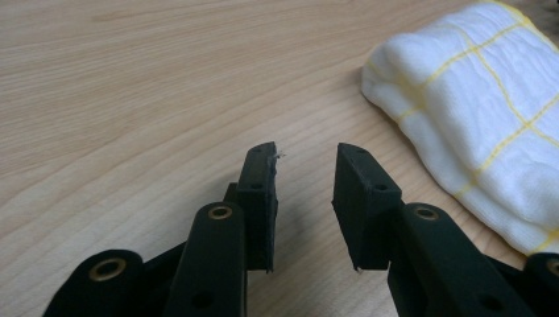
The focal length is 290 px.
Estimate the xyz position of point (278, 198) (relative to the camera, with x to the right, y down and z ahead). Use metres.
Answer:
(0.000, 0.018, 0.127)

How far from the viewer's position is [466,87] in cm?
13.3

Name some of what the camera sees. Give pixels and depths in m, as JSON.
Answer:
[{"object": "cloth", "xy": [481, 112], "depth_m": 0.133}]

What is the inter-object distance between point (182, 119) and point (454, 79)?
131 mm

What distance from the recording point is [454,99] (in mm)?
130

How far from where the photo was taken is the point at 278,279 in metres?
0.109

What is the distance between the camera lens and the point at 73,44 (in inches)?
6.36

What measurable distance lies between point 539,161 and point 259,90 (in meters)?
0.139

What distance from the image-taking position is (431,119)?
0.138 meters

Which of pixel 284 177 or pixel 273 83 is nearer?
pixel 284 177

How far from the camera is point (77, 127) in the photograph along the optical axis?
0.438 ft

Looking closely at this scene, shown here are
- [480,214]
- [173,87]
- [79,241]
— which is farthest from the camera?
[173,87]

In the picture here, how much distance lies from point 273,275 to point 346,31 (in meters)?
0.167

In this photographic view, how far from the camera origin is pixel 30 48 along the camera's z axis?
156 mm

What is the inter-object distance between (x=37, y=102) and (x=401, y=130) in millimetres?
186

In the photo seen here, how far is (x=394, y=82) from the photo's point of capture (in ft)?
0.475

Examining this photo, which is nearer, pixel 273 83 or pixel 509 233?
pixel 509 233

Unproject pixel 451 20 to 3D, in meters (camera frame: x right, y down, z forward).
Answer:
(0.095, -0.077, 0.158)
